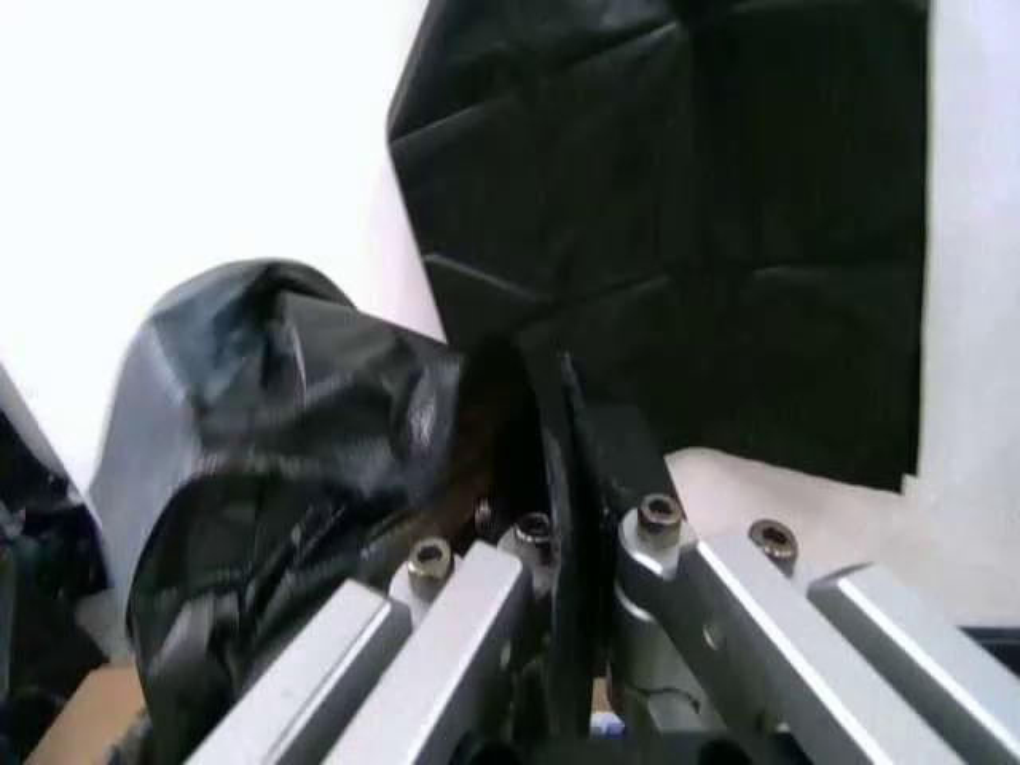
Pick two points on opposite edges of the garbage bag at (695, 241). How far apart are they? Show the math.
Physical span ≈ 29.6 cm
Edge pixels: (417, 239), (924, 244)
Apparent span = √((924 - 417)² + (244 - 239)²) = 507 px
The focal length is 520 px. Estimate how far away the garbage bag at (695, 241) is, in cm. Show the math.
Depth = focal length × physical span / apparent span = 520 × 29.6 / 507 = 30.4 cm
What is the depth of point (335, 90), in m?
0.388
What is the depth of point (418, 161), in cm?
33.9
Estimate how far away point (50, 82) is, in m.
0.452
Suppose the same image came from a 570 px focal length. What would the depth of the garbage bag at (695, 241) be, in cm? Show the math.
Depth = focal length × physical span / apparent span = 570 × 29.6 / 507 = 33.3 cm
